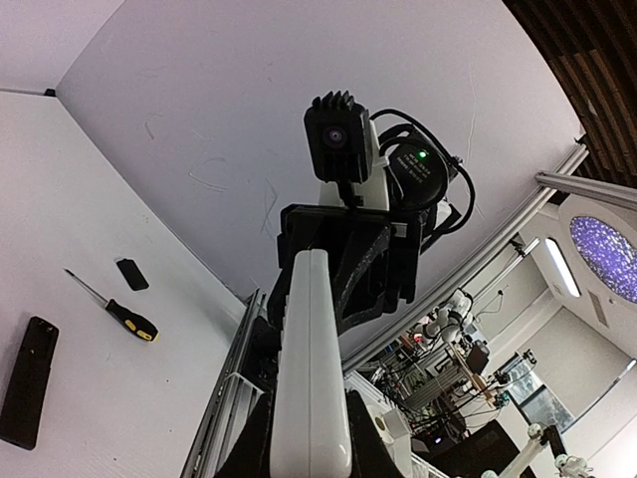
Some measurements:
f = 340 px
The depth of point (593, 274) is 3126 mm.
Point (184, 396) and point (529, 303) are 5918 mm apart.
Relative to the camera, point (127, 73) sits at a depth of 662 mm.
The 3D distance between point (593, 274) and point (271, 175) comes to 4345 mm.
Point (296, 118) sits 697 mm from the camera.
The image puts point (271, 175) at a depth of 728 mm.
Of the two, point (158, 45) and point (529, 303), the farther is point (529, 303).
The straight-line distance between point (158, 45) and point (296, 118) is 373 mm.
